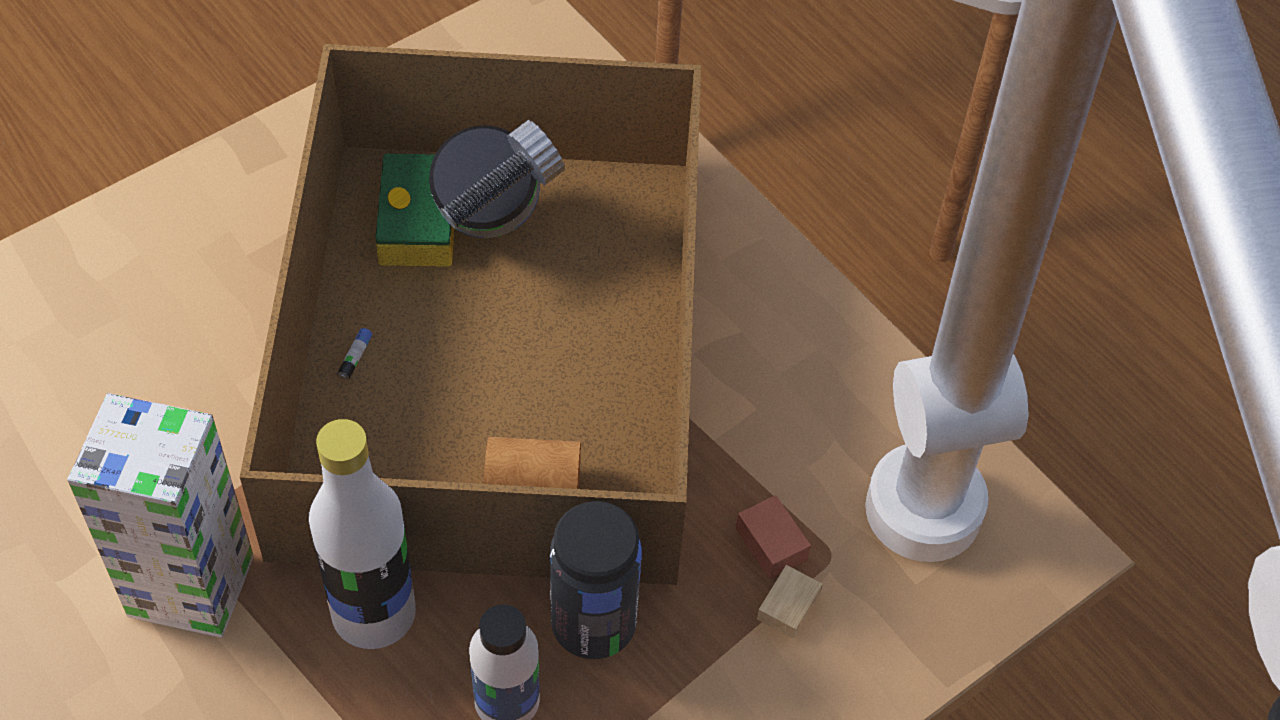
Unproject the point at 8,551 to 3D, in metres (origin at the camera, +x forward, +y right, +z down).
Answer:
(1.324, -0.457, 0.139)

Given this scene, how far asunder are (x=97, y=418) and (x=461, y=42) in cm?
58.9

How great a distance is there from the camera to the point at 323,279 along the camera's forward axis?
4.815ft

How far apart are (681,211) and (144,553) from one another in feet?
1.774

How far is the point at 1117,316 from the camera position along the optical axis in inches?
89.20

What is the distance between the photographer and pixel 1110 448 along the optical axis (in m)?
2.156

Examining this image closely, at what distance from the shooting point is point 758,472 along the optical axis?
1.384 metres

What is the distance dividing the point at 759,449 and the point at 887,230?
989 mm

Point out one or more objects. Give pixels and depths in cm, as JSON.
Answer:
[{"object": "coin", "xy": [399, 198], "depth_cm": 146.6}, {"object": "block", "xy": [772, 536], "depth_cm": 132.6}]

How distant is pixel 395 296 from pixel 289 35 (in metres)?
1.131

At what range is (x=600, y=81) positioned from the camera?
4.812 ft

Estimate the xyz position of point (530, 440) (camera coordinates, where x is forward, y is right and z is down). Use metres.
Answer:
(1.337, -0.080, 0.059)

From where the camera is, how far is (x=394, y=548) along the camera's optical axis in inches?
47.16

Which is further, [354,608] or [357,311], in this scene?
[357,311]

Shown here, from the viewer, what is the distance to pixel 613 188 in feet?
5.023

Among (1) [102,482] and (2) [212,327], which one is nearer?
(1) [102,482]

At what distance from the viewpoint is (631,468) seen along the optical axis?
54.25 inches
